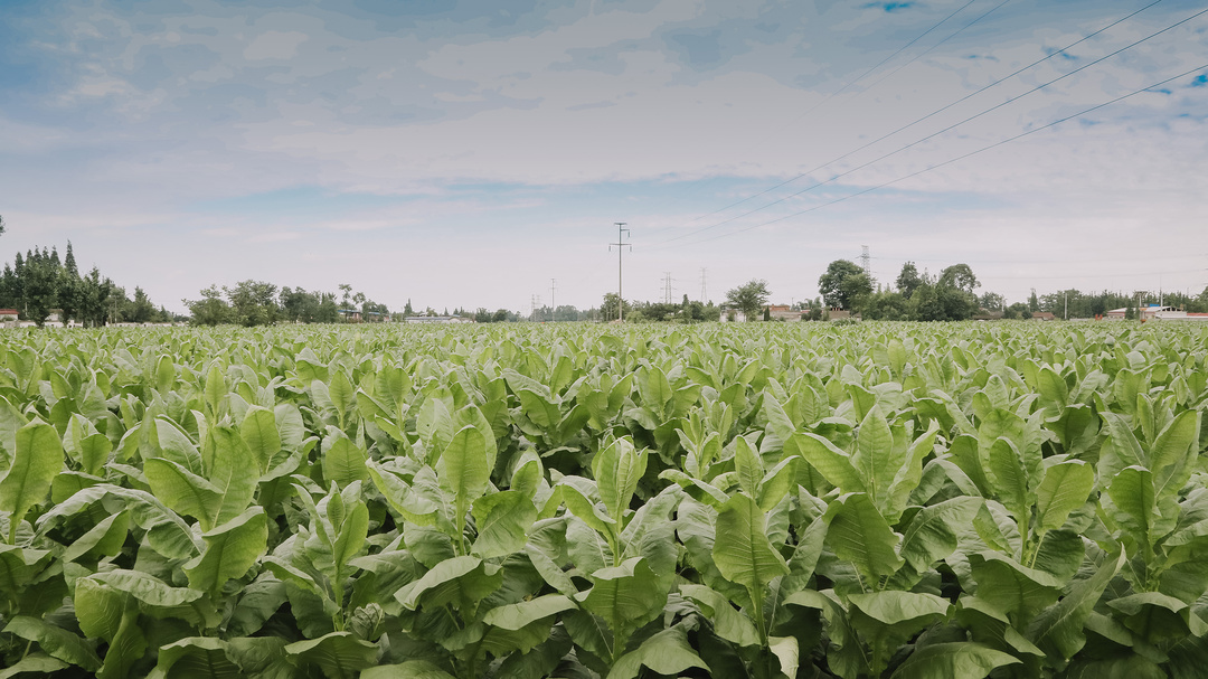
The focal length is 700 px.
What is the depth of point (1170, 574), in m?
2.07
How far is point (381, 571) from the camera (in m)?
2.01
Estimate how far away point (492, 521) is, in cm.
205.0
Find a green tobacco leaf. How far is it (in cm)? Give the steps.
Pixel: (147, 587)
Edge pixels: (77, 582), (200, 597)
Size in pixels = sqrt((200 - 77)^2 + (597 - 582)^2) = 124 px
Actual size ≈ 34.0 cm
Depth = focal length * actual size / size in pixels = 700 * 34.0 / 124 = 191.9 cm
